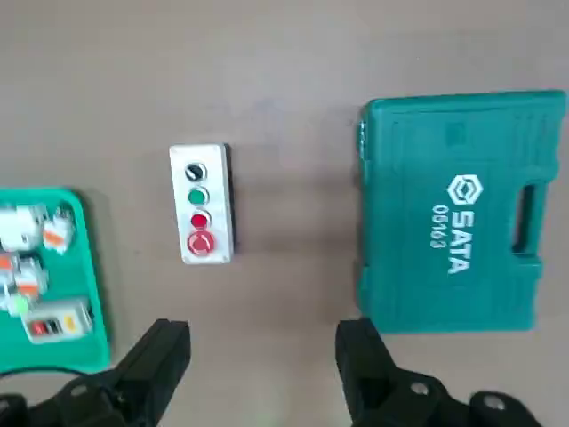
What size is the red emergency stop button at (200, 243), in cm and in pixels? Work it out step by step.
Physical size ≈ 3.7 cm
Edges: (188, 243), (214, 243)
Apparent size = 214 − 188 = 26 px
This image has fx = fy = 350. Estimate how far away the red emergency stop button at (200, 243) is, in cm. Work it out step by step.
Depth = focal length × physical size ÷ apparent size = 350 × 3.7 ÷ 26 = 49.8 cm
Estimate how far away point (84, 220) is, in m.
0.540
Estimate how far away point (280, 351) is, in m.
0.617
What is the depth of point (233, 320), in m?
0.605
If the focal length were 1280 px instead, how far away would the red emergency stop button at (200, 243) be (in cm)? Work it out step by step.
Depth = focal length × physical size ÷ apparent size = 1280 × 3.7 ÷ 26 = 182.2 cm
